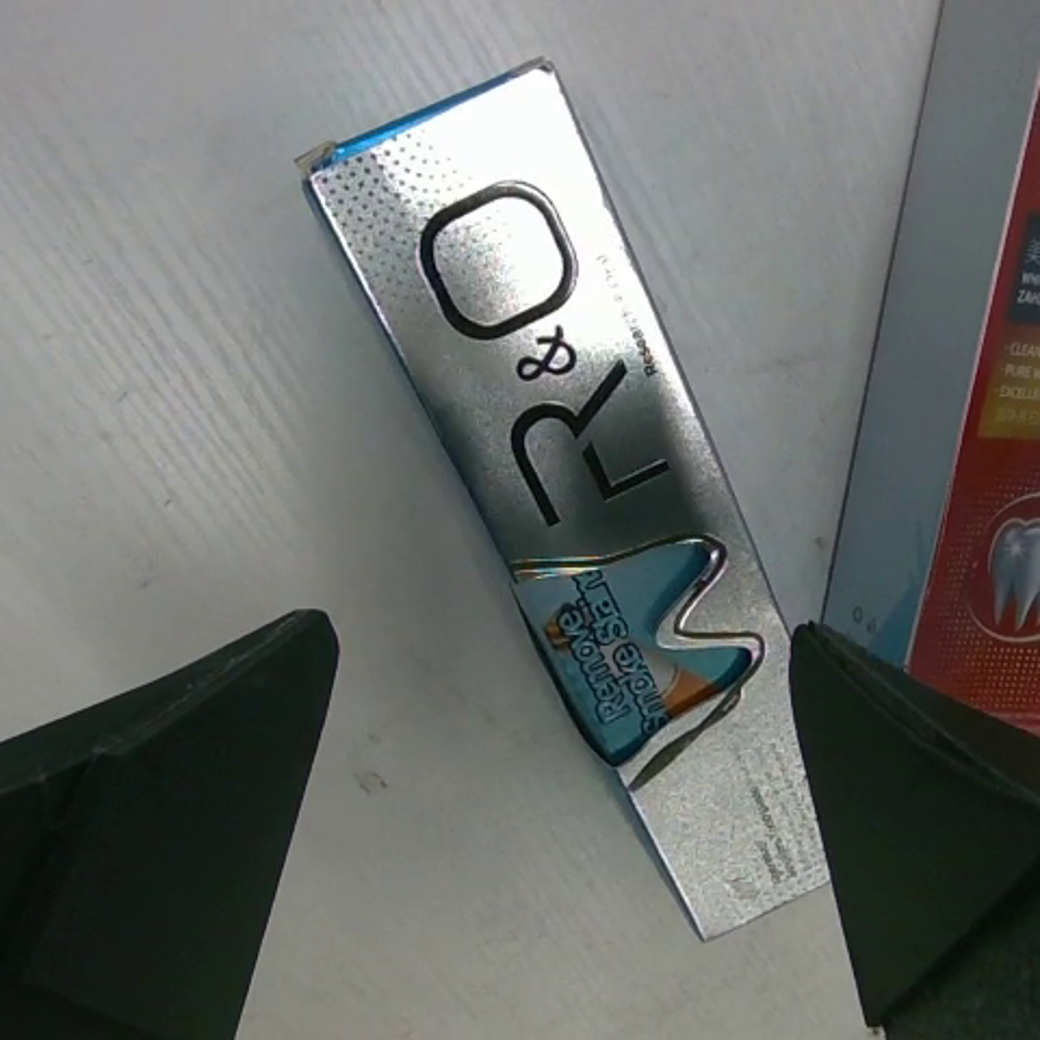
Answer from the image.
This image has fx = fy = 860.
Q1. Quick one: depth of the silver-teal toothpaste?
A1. Roughly 0.166 m.

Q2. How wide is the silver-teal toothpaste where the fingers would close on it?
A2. Roughly 0.045 m.

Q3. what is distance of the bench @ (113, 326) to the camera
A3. Roughly 0.177 m.

